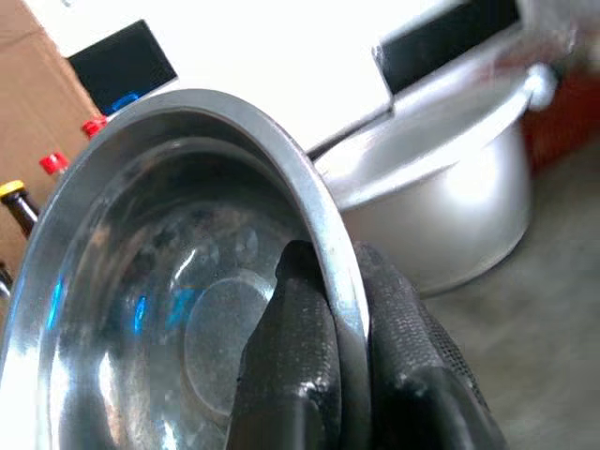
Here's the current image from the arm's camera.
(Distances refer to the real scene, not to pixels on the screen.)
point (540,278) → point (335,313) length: 28.4cm
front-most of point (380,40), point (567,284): point (567,284)
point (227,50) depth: 55.4cm
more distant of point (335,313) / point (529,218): point (529,218)
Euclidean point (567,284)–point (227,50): 50.7cm
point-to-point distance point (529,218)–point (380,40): 39.4cm
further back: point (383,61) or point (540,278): point (383,61)
